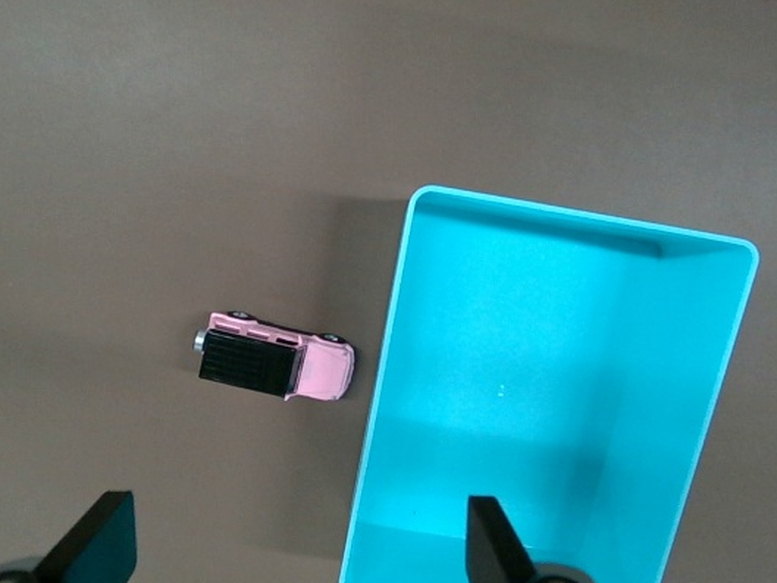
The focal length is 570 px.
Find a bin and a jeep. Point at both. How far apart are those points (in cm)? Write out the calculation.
Bin: at (561, 389), depth: about 49.5 cm
Jeep: at (275, 364), depth: about 44.8 cm
Difference in the image plane: about 24.6 cm
Depth difference = 49.5 - 44.8 = 4.7 cm
Total distance = sqrt(difference in the image plane^2 + depth difference^2) = sqrt(24.6^2 + 4.7^2) = 25.0 cm
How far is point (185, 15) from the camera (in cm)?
44.2
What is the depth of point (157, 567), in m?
0.525
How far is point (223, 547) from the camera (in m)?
0.522
